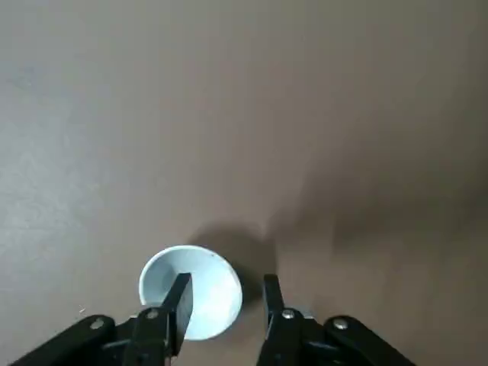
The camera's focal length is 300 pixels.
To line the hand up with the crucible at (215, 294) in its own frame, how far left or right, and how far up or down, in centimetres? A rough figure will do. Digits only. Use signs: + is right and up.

(-1, -2)

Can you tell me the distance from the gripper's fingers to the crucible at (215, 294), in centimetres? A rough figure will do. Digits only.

4

